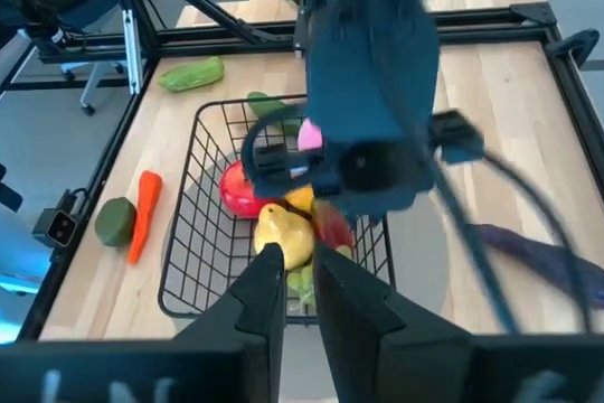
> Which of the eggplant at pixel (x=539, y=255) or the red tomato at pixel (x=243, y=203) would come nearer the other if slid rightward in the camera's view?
the red tomato
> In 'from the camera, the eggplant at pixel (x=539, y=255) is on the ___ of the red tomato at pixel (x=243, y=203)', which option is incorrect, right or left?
left
